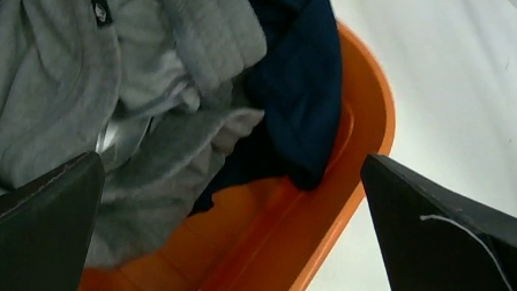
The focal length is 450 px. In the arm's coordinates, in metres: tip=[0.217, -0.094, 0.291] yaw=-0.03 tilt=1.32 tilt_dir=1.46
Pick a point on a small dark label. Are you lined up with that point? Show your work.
Small dark label: at (103, 12)
Where the gripper would land if lowered straight down: (150, 242)
Error right in the image: about -0.052 m
Error up in the image: about 0.111 m
Image right, in the arm's axes = (cos(yaw), sin(yaw)) = (cos(-0.03), sin(-0.03)) = (1.000, -0.030)
Image up, in the arm's axes = (-sin(yaw), cos(yaw)) = (0.030, 1.000)
Move = error right * image right + error up * image up = -0.052 * (1.000, -0.030) + 0.111 * (0.030, 1.000) = (-0.049, 0.113) m
New position = tip + move = (0.217, -0.094) + (-0.049, 0.113) = (0.168, 0.019) m
Distance to move = sqrt((-0.049)^2 + 0.113^2) = 0.123 m
Lined up (within 0.02 m)? 0.123 >= 0.02, so no
